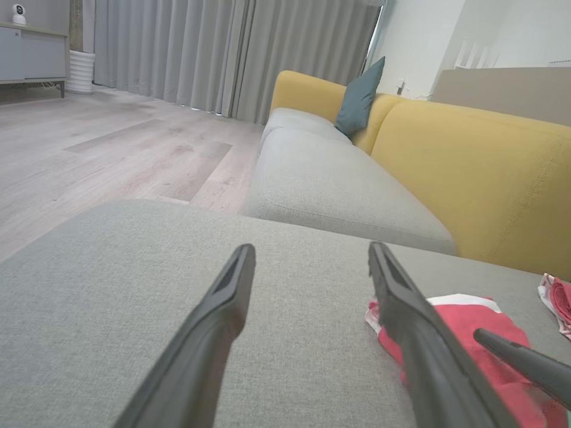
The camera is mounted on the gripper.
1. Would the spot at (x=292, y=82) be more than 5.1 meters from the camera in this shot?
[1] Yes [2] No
[2] No
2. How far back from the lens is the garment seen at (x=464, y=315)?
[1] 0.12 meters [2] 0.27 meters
[2] 0.27 meters
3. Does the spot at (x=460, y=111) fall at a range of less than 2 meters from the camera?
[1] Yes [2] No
[1] Yes
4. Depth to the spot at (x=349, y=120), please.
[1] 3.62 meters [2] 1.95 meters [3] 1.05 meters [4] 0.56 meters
[2] 1.95 meters
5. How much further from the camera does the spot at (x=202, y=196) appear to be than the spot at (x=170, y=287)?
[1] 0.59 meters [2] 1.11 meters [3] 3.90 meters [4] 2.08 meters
[2] 1.11 meters
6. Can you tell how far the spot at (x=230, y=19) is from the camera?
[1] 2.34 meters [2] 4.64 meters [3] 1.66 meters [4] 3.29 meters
[4] 3.29 meters
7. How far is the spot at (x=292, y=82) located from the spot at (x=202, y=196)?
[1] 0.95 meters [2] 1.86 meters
[2] 1.86 meters
